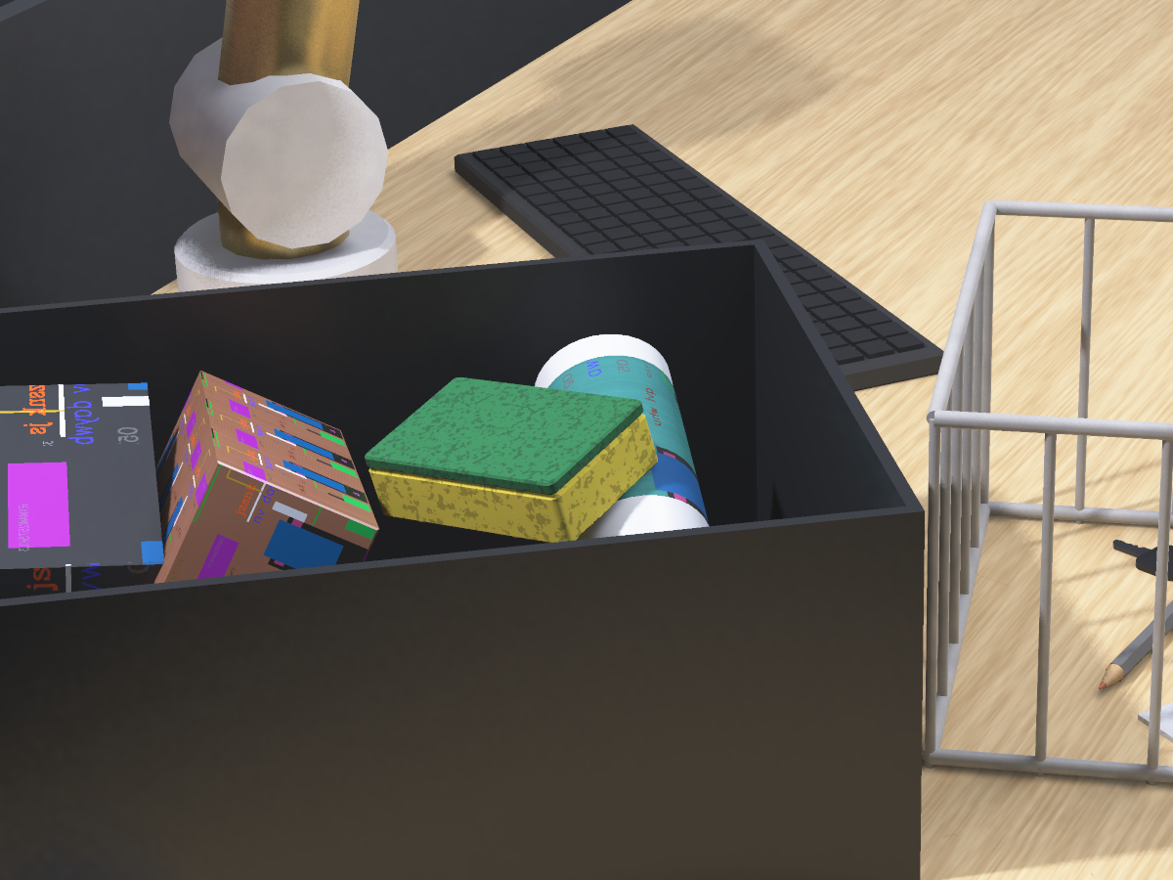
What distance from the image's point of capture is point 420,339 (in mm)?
1510

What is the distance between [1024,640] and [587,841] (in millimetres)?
308

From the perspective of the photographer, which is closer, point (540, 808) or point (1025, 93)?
point (540, 808)

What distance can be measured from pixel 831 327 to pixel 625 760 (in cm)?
58.7

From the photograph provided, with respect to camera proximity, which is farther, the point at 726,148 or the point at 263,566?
the point at 726,148

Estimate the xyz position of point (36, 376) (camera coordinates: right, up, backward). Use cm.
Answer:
(-25.5, 2.9, -148.7)

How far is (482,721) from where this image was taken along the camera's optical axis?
4.138 feet

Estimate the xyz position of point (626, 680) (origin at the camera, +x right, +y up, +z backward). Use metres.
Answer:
(0.016, -0.095, -1.264)

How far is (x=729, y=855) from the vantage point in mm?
1306

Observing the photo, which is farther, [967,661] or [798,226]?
[798,226]

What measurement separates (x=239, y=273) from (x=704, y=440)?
42.2 cm

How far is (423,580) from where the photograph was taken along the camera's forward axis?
123.1cm

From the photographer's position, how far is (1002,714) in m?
1.45

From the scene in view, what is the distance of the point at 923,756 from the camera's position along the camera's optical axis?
141.0 centimetres

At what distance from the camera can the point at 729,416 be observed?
1.55m

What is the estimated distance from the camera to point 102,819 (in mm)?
1252

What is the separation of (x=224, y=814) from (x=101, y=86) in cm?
102.2

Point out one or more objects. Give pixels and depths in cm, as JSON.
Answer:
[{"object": "box", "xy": [256, 489], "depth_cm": 126.4}]
